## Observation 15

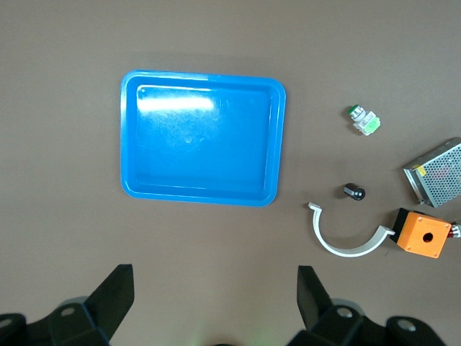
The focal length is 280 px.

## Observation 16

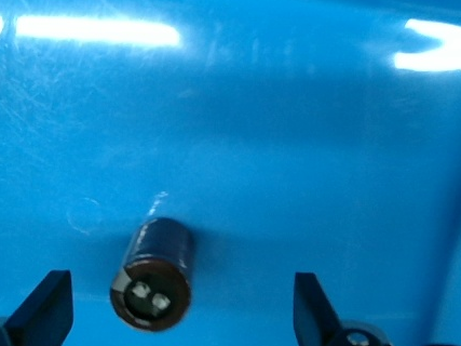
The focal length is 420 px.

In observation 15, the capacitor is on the right.
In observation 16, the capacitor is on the left.
